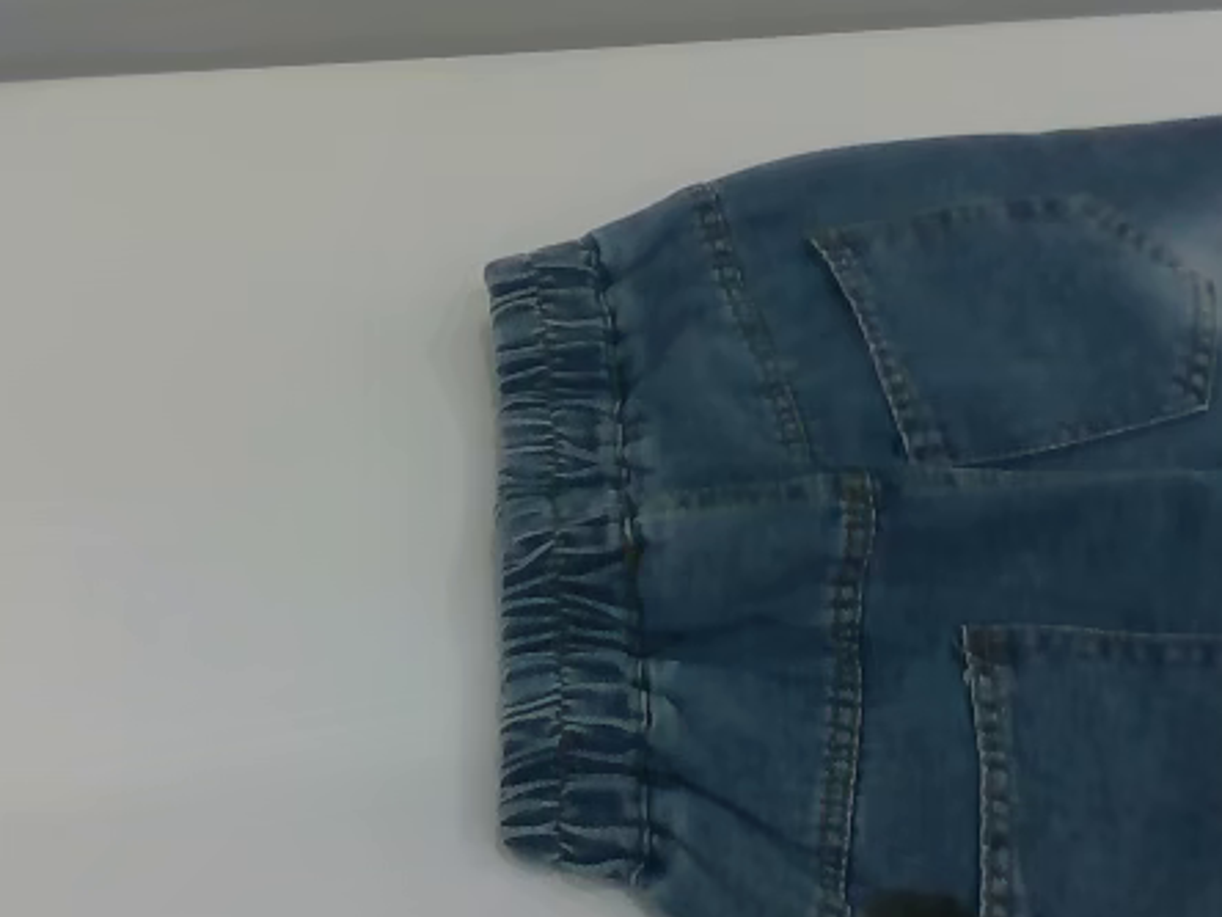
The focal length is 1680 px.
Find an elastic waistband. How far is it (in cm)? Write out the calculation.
Location: (573, 673)
Edges: (499, 565), (631, 561)
Span in pixels = √((631 - 499)² + (565 - 561)²) = 132 px
True span ≈ 4.2 cm
Distance from the camera = focal length · true span / span in pixels = 1680 · 4.2 / 132 = 53.5 cm
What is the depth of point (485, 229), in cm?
66.4
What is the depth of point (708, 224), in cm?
63.4
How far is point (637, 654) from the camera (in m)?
0.516
